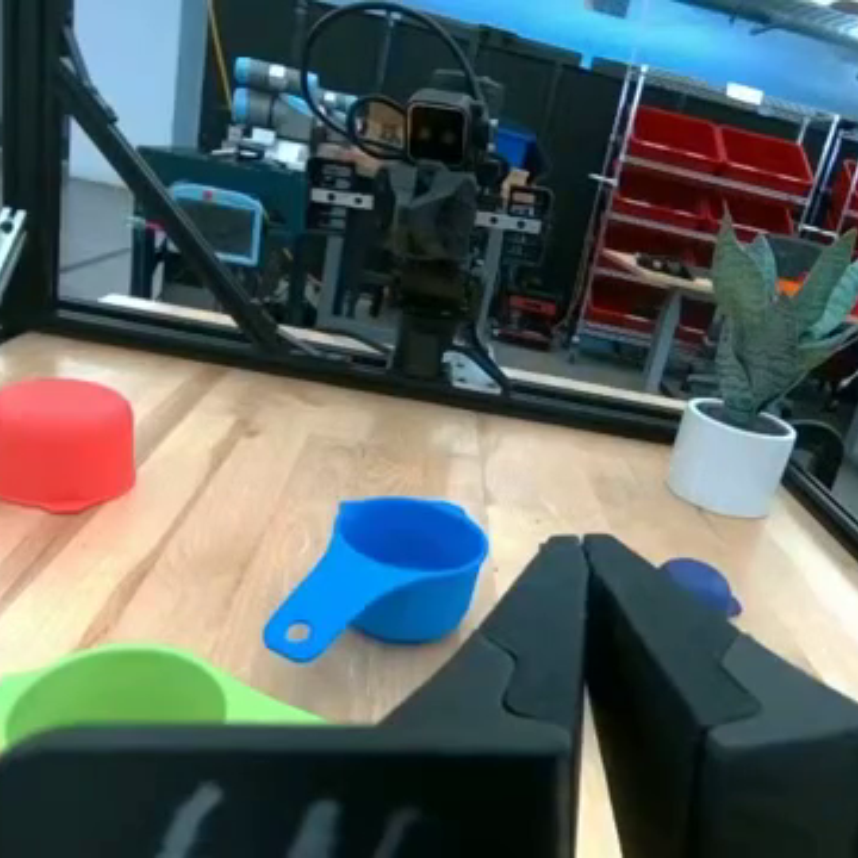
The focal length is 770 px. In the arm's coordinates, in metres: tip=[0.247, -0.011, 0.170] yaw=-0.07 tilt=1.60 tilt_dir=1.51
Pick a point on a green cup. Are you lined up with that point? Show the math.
Green cup: pixel (125, 682)
Spot straight below the gripper: below the picture
Error right in the picture: about -0.120 m
Error up in the picture: about 0.139 m
Picture right, in the arm's axes = (cos(yaw), sin(yaw)) = (cos(-0.07), sin(-0.07)) = (0.998, -0.070)
Picture up, in the arm's axes = (-sin(yaw), cos(yaw)) = (0.070, 0.998)
Move = error right * picture right + error up * picture up = -0.120 * (0.998, -0.070) + 0.139 * (0.070, 0.998) = (-0.110, 0.147) m
Goal = tip + move = (0.247, -0.011) + (-0.110, 0.147) = (0.137, 0.136) m
Distance to move = sqrt((-0.110)^2 + 0.147^2) = 0.184 m
Lined up (within 0.02 m)? 0.184 >= 0.02, so no
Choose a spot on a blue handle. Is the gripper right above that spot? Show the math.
Blue handle: pixel (346, 582)
Spot straight below the gripper: below the picture
Error right in the picture: about -0.054 m
Error up in the picture: about 0.209 m
Picture right, in the arm's axes = (cos(yaw), sin(yaw)) = (cos(-0.07), sin(-0.07)) = (0.998, -0.070)
Picture up, in the arm's axes = (-sin(yaw), cos(yaw)) = (0.070, 0.998)
Move = error right * picture right + error up * picture up = -0.054 * (0.998, -0.070) + 0.209 * (0.070, 0.998) = (-0.039, 0.212) m
Goal = tip + move = (0.247, -0.011) + (-0.039, 0.212) = (0.208, 0.201) m
Distance to move = sqrt((-0.039)^2 + 0.212^2) = 0.216 m
Lined up (within 0.02 m)? 0.216 >= 0.02, so no
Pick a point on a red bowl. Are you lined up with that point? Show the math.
Red bowl: pixel (56, 449)
Spot straight below the gripper: below the picture
Error right in the picture: about -0.232 m
Error up in the picture: about 0.298 m
Picture right, in the arm's axes = (cos(yaw), sin(yaw)) = (cos(-0.07), sin(-0.07)) = (0.998, -0.070)
Picture up, in the arm's axes = (-sin(yaw), cos(yaw)) = (0.070, 0.998)
Move = error right * picture right + error up * picture up = -0.232 * (0.998, -0.070) + 0.298 * (0.070, 0.998) = (-0.211, 0.314) m
Goal = tip + move = (0.247, -0.011) + (-0.211, 0.314) = (0.036, 0.303) m
Distance to move = sqrt((-0.211)^2 + 0.314^2) = 0.378 m
Lined up (within 0.02 m)? 0.378 >= 0.02, so no
